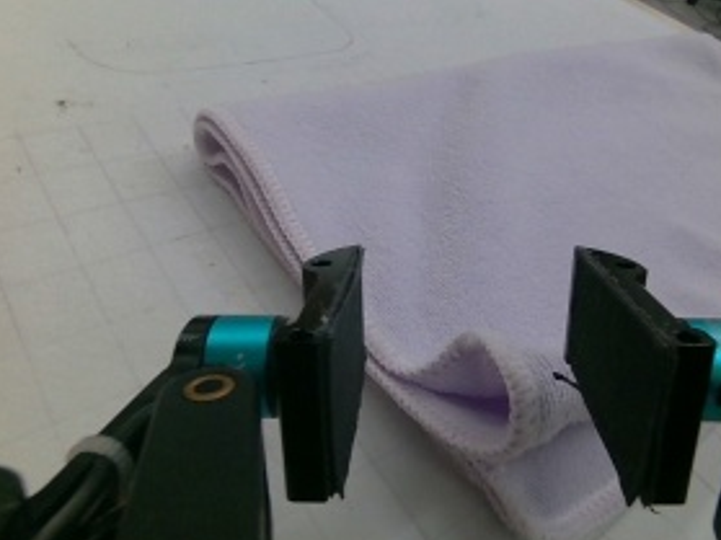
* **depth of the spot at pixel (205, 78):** 26.2 cm.
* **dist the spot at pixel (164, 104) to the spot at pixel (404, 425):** 17.1 cm.
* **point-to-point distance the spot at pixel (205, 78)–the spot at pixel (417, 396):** 19.4 cm.
